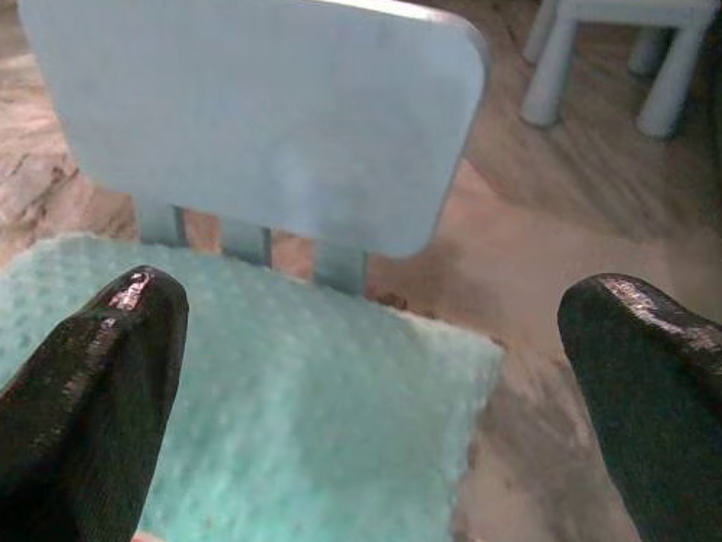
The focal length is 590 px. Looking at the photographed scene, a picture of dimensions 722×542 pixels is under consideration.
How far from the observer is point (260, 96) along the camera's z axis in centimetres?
43.5

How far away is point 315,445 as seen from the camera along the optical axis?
0.378 metres

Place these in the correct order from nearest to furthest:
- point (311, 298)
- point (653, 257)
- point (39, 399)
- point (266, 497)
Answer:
point (39, 399) → point (266, 497) → point (311, 298) → point (653, 257)

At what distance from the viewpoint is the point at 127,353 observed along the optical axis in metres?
0.073

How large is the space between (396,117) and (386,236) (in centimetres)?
10.1

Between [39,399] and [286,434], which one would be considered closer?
[39,399]

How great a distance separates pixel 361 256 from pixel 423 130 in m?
0.132

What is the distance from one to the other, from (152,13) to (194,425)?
11.75 inches

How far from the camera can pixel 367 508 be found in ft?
1.193

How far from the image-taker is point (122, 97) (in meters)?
0.472

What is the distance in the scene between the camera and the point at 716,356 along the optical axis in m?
0.074

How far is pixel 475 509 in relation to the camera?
814 mm

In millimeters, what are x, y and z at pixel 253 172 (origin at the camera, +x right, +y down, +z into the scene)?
(-89, -81, 477)

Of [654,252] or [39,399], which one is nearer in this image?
[39,399]

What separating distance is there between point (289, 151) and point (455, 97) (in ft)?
0.449

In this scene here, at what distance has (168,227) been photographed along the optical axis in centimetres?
55.0

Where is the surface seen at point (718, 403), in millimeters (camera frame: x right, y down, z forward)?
(40, 15, 68)

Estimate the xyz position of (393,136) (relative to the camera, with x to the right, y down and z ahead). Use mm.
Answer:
(23, -96, 420)

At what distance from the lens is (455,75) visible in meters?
0.382

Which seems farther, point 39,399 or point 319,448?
point 319,448

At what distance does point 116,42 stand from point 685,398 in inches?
18.78

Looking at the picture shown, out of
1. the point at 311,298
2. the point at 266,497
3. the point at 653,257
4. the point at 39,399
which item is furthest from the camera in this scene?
the point at 653,257

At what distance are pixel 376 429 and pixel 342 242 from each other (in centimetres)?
16.7
